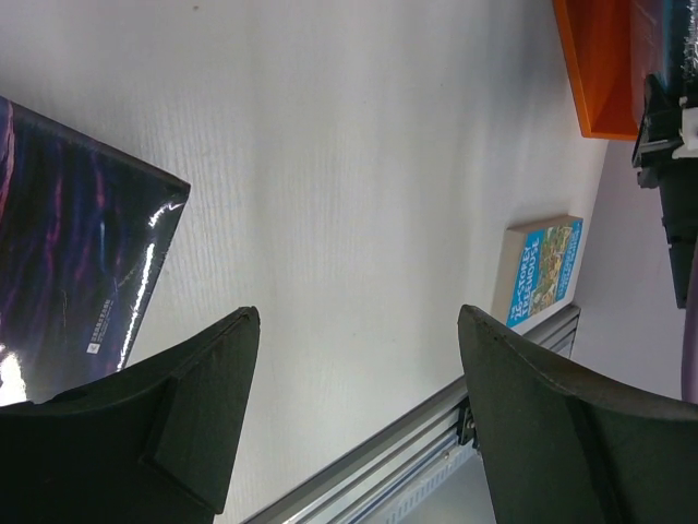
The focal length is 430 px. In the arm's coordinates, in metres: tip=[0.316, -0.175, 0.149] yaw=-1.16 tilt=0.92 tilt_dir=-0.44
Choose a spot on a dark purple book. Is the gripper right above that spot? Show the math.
Dark purple book: at (77, 251)
Spot straight below the gripper: (192, 245)
Gap right in the image: about -0.061 m
Gap up in the image: about 0.017 m
Image right, in the arm's axes = (cos(yaw), sin(yaw)) = (cos(-1.16), sin(-1.16)) = (0.399, -0.917)
Image up, in the arm's axes = (-sin(yaw), cos(yaw)) = (0.917, 0.399)
Move = gap right * image right + gap up * image up = -0.061 * (0.399, -0.917) + 0.017 * (0.917, 0.399) = (-0.009, 0.063) m
Target = tip + move = (0.316, -0.175) + (-0.009, 0.063) = (0.307, -0.112) m
Distance to move = sqrt((-0.009)^2 + 0.063^2) = 0.064 m
Lined up (within 0.02 m)? 0.064 >= 0.02, so no
